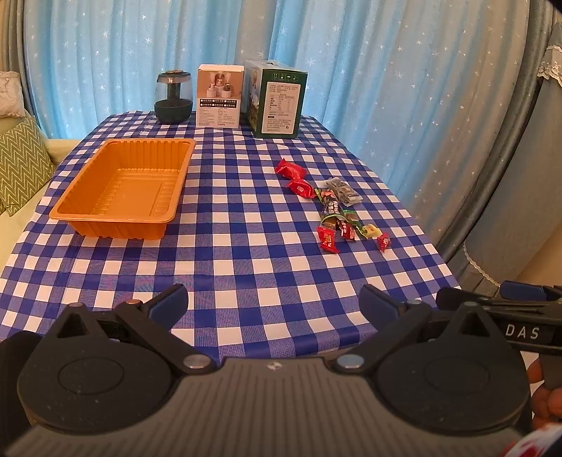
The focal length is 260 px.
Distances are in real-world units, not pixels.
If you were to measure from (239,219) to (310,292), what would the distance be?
177 millimetres

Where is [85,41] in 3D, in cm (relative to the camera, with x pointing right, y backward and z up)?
(-87.4, -75.1, 84.1)

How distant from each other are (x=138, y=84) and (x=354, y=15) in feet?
3.080

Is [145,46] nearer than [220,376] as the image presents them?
No

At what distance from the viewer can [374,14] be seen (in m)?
0.701

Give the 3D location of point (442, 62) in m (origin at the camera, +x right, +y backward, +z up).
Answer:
(0.693, -0.767, 0.658)

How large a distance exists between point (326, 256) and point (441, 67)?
99.7 centimetres

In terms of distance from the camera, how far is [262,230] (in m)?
0.433

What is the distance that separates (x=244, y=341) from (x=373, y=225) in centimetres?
33.4

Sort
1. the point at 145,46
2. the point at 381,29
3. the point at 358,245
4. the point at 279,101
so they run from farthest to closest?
the point at 145,46 > the point at 381,29 > the point at 279,101 > the point at 358,245

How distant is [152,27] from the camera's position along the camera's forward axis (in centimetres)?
75.3

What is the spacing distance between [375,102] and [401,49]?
0.856ft

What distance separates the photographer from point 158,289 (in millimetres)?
315

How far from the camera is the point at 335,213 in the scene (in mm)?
456

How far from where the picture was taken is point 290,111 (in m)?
0.683

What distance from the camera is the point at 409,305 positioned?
0.291ft

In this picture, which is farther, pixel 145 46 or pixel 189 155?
pixel 145 46

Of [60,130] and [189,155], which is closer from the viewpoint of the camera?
[189,155]

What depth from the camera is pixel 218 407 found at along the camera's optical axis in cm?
4.4

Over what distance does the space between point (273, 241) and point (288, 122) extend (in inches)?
16.76

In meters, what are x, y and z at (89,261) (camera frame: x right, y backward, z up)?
(-0.279, -0.322, -0.059)

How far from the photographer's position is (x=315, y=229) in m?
0.453

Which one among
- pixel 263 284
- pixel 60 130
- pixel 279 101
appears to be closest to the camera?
pixel 263 284
